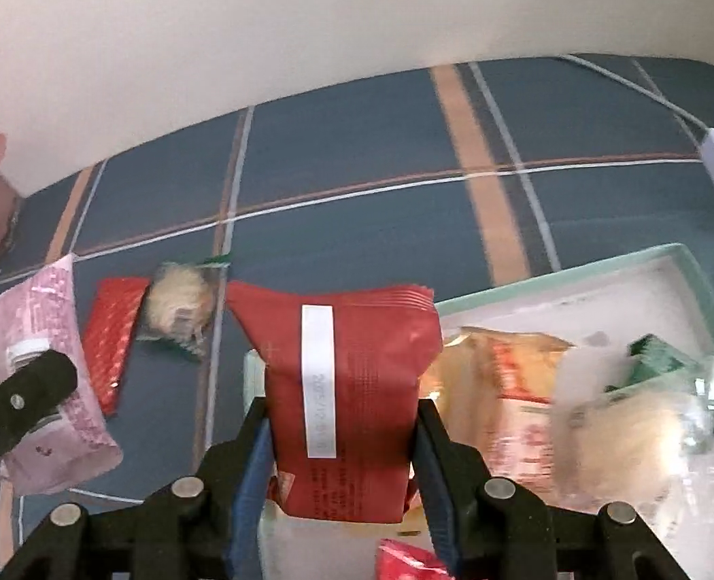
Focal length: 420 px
Based on this photo, what's the distance between the surface at (621, 496) and the surface at (278, 314)? Answer: Approx. 174 mm
I need the actual distance from the surface at (303, 417) to the surface at (423, 154), not the on-screen one. Answer: Approx. 273 mm
What's the depth of the surface at (93, 360) in this frame? Answer: Approx. 280 mm
Distance of the surface at (278, 314) from the lens? Answer: Approx. 105 mm
Which would the camera see as farther away: the surface at (303, 417) or the surface at (573, 502)? Answer: The surface at (573, 502)
What depth does the camera see the surface at (22, 162) at? Answer: Approx. 406 mm
